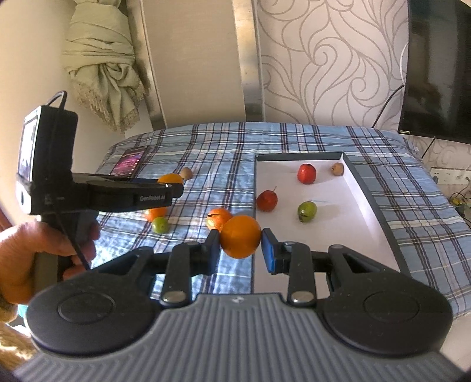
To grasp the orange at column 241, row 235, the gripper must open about 1.0 inches.
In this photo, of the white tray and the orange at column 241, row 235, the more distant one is the white tray.
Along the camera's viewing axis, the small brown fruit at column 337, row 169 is 14.8 inches out.
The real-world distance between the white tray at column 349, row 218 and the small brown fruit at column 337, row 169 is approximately 4.4 inches.
